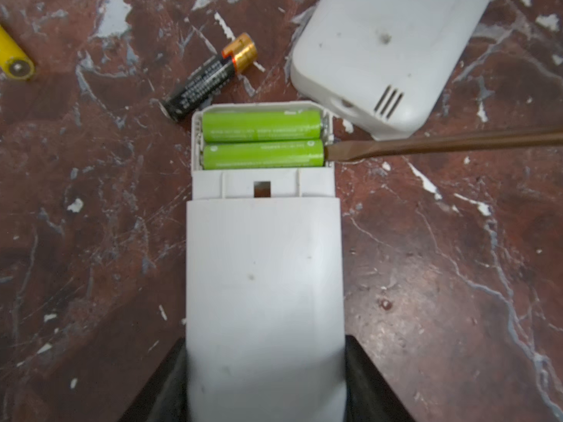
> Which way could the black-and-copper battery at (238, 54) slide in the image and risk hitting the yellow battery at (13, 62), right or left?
left
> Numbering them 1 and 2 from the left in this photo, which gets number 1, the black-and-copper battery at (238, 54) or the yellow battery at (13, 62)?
the yellow battery
